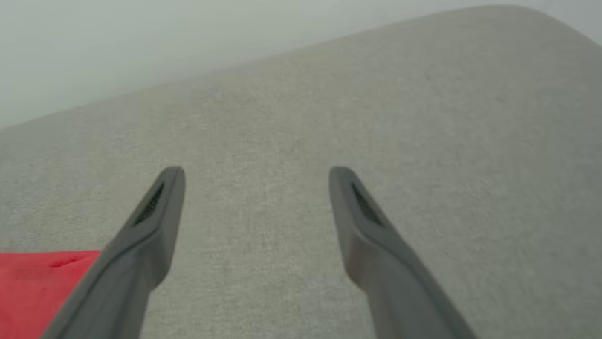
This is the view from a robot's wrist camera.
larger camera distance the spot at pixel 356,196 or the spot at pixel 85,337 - The spot at pixel 356,196
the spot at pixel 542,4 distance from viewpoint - 628 millimetres
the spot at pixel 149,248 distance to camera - 77 millimetres
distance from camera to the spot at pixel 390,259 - 78 millimetres
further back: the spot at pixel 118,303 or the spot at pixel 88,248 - The spot at pixel 88,248
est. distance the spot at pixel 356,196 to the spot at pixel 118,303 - 60 millimetres
